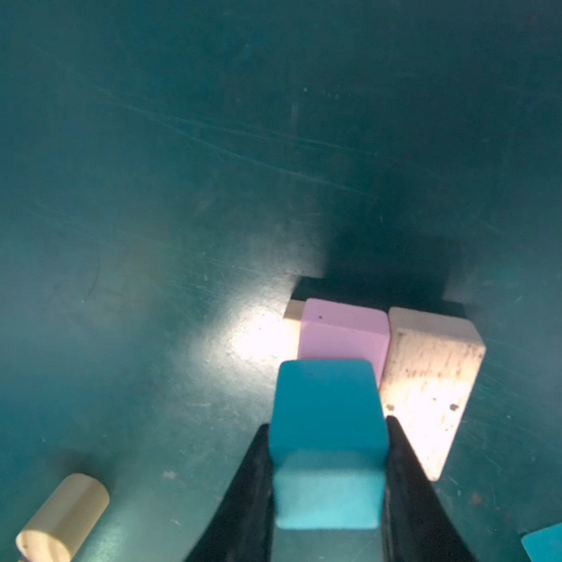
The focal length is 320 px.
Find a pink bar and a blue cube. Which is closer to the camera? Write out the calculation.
Pink bar: pixel (343, 330), depth: about 10.1 cm
Blue cube: pixel (327, 428), depth: about 7.8 cm
Comparison: 7.8 < 10.1
Answer: blue cube
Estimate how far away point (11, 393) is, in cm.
17.1
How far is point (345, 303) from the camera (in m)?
0.130
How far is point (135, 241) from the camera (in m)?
0.131
